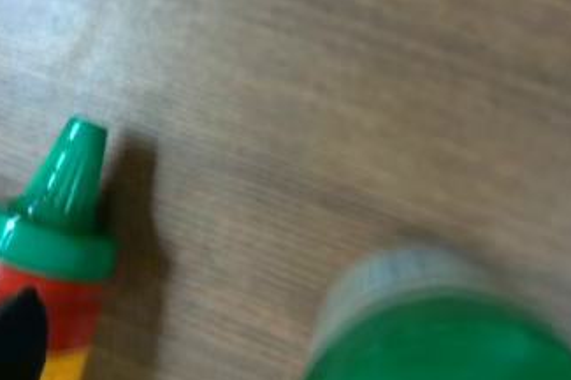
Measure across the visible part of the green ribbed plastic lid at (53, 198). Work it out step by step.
Physical span ~ 4.5 cm
Edge pixels: (31, 272), (77, 119)
Span in pixels = sqrt((77 - 31)**2 + (272 - 119)**2) = 160 px
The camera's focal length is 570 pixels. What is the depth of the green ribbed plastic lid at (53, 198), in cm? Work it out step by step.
Distance from the camera = focal length * physical span / span in pixels = 570 * 4.5 / 160 = 16.0 cm
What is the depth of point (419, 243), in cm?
18.4
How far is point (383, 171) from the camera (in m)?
0.186
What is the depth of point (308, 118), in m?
0.189
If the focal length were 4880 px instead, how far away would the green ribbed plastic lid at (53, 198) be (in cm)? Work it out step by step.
Distance from the camera = focal length * physical span / span in pixels = 4880 * 4.5 / 160 = 137.2 cm
